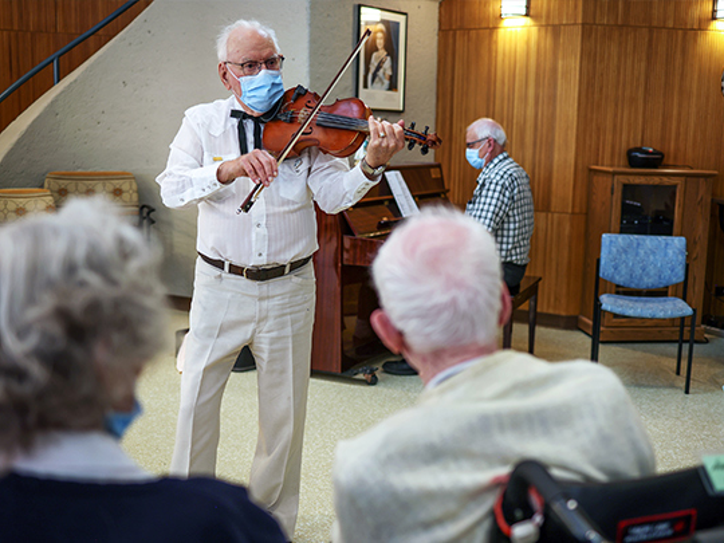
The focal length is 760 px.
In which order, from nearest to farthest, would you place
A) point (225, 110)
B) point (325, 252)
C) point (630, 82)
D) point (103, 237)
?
point (103, 237)
point (225, 110)
point (325, 252)
point (630, 82)

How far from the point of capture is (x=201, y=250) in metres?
2.37

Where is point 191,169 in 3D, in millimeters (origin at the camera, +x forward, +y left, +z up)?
(2285, 506, 302)

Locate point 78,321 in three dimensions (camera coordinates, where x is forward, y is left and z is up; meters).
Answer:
(0.81, 0.29, -0.05)

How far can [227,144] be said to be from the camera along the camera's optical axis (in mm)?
2368

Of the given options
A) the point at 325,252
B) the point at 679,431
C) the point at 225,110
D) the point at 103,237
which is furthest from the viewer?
the point at 325,252

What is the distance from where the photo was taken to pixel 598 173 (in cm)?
510

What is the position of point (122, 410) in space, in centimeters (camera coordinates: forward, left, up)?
(90, 28, -16)

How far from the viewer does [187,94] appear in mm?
5028

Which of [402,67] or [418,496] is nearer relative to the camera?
[418,496]

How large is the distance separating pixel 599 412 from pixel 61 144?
4.86 meters

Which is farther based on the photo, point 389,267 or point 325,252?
point 325,252

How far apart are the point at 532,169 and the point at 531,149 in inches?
5.6

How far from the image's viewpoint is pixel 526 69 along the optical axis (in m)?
5.30

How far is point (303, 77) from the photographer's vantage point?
447cm

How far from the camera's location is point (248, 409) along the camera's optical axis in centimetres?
370

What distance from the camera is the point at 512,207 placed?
418 cm

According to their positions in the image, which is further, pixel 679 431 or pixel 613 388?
pixel 679 431

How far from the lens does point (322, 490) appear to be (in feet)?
9.52

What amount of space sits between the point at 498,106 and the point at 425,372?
457 cm

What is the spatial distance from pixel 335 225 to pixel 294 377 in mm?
1779

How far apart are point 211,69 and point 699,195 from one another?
328 centimetres

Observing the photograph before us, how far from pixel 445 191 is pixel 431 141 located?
1.92m
